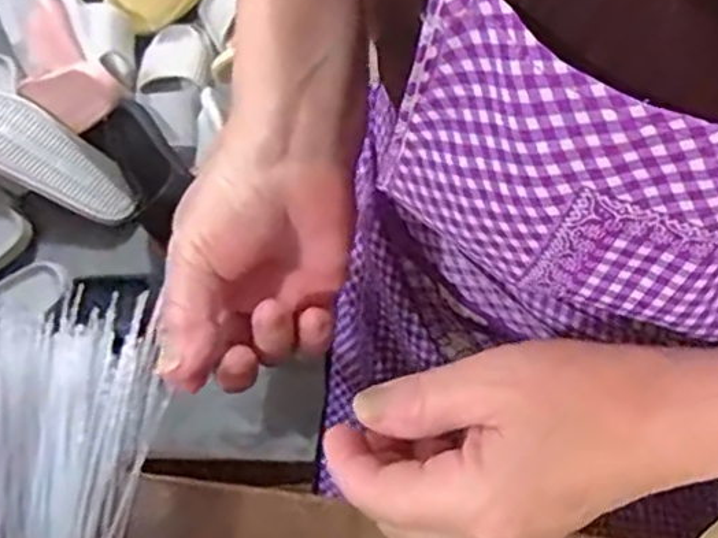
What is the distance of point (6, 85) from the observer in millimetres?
1313

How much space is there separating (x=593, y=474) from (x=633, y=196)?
0.090 m

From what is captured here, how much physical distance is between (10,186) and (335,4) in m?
1.012

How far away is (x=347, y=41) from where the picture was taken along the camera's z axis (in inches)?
13.46

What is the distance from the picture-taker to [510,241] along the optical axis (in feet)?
0.776

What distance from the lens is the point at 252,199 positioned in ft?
1.053

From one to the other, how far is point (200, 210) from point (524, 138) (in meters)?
0.169

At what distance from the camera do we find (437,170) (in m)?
0.241

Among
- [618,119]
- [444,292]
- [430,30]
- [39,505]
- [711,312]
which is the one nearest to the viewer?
[618,119]

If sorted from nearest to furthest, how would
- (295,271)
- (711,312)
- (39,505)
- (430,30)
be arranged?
(430,30)
(711,312)
(39,505)
(295,271)

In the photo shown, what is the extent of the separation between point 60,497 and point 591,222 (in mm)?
226

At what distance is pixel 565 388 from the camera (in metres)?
0.234

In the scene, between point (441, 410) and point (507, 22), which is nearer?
point (507, 22)

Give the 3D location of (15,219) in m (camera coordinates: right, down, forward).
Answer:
(-0.498, -0.076, 1.227)

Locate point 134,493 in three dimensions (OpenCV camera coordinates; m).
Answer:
(-0.085, 0.088, 0.323)

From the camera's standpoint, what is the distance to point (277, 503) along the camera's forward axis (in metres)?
0.317

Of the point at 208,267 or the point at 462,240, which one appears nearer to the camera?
the point at 462,240

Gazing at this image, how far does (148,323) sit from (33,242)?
3.074ft

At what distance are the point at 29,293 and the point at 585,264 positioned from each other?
1.068 metres

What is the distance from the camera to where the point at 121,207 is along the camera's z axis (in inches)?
47.44

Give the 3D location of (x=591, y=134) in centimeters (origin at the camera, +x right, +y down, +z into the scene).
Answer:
(5.8, -3.3, 18.2)

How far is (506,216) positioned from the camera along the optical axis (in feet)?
0.745
